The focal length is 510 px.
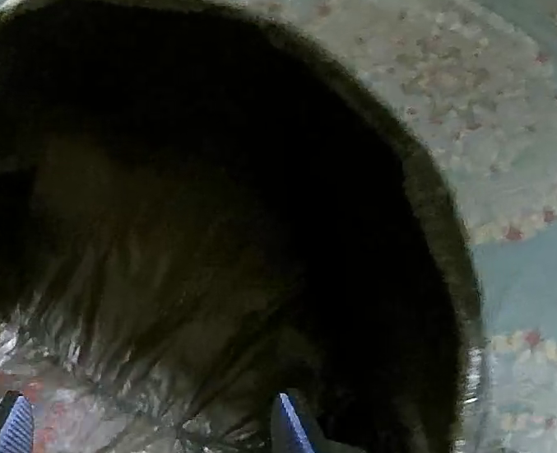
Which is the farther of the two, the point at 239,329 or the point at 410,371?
the point at 239,329

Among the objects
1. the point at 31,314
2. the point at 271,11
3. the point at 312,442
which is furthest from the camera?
the point at 271,11

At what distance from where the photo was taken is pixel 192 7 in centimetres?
13.9

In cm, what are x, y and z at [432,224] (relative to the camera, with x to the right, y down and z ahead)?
(3.8, -0.1, 12.1)

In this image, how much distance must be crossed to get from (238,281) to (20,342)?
133mm

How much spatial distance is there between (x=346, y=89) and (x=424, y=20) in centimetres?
28.7

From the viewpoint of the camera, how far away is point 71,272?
0.274 meters

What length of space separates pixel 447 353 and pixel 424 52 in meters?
0.298

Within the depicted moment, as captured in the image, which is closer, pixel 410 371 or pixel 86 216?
pixel 410 371

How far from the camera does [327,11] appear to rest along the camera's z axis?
36.8 centimetres

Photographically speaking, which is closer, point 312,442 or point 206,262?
point 312,442

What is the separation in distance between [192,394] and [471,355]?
180 mm

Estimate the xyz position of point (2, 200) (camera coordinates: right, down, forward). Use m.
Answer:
(-0.126, -0.014, 0.209)

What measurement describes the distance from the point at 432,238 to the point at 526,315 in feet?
0.686

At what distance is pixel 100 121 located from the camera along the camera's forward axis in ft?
0.644

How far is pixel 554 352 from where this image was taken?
0.278 m

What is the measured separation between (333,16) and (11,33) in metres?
0.272

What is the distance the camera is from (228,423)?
246 millimetres

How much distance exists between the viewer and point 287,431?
107 mm

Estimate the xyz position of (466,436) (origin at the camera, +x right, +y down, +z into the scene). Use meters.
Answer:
(0.045, 0.045, 0.102)

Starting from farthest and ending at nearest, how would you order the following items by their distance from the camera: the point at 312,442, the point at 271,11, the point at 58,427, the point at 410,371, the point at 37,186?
1. the point at 271,11
2. the point at 58,427
3. the point at 37,186
4. the point at 410,371
5. the point at 312,442

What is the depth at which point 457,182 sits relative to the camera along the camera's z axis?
0.312m

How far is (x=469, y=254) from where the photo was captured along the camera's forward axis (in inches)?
4.63
